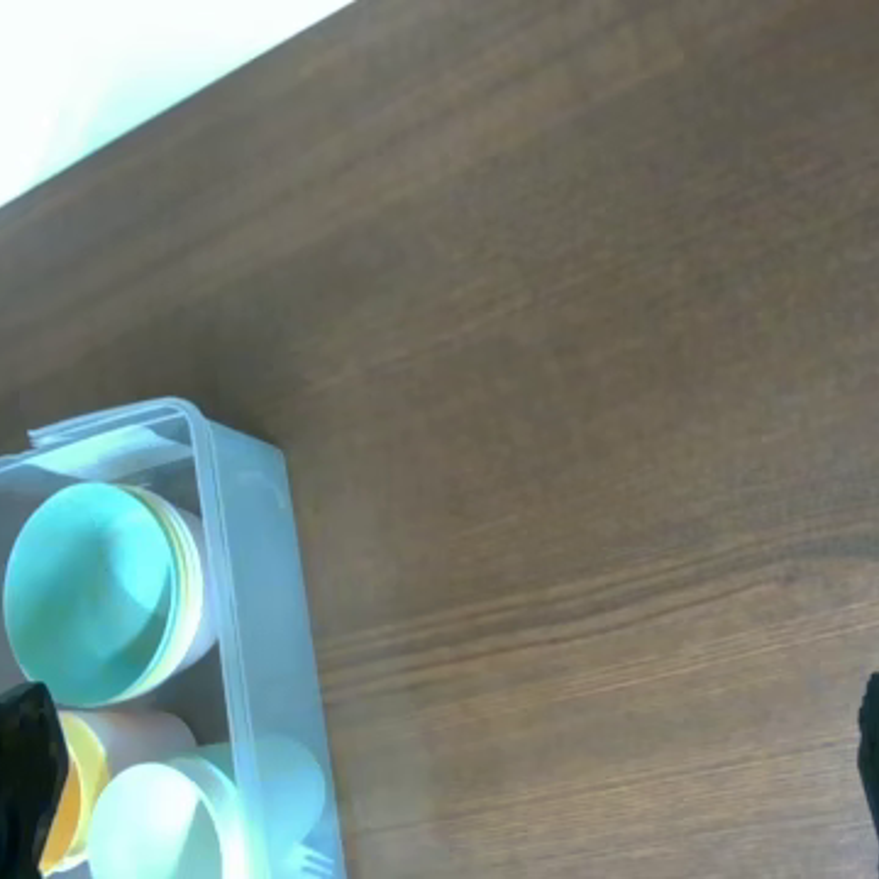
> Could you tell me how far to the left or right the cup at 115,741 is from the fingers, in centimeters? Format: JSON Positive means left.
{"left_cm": 16.5}
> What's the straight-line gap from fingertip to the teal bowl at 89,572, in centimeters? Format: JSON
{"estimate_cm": 43.7}
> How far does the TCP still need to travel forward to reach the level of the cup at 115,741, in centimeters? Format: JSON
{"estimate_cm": 22.2}
